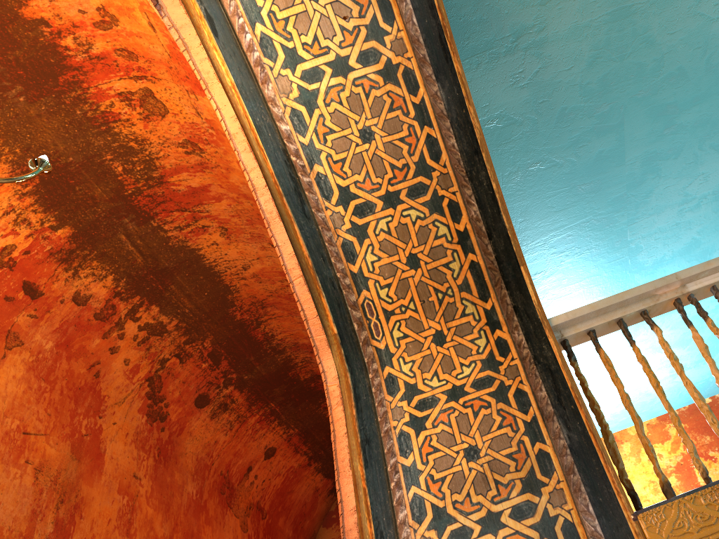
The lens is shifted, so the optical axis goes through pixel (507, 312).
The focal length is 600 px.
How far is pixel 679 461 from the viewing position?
706 centimetres

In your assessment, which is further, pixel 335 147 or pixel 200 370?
pixel 200 370

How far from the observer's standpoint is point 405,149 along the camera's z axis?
313 cm

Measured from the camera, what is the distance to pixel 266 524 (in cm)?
633

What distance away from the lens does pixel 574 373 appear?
611 cm

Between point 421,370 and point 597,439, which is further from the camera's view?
point 421,370

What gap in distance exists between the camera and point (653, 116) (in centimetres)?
410

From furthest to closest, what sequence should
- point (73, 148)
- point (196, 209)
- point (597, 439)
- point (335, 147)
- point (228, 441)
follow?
point (228, 441), point (196, 209), point (73, 148), point (335, 147), point (597, 439)

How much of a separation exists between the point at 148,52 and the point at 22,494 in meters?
2.69

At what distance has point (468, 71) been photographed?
11.5ft

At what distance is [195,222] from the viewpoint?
4569mm

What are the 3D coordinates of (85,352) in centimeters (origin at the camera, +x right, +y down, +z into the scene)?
(-303, 29, 433)

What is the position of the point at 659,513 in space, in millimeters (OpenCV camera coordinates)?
(644, 812, 2416)

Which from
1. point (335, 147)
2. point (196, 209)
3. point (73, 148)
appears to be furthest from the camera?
point (196, 209)

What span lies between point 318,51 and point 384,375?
64.8 inches

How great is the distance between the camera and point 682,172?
179 inches

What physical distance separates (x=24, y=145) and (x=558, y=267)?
3689mm

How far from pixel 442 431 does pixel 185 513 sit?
338cm

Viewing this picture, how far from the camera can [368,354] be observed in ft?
10.5

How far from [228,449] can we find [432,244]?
12.5 feet

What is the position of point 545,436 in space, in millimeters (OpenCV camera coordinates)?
(204, 568, 2743)

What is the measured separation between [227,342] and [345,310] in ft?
8.98

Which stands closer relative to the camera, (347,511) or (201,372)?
(347,511)
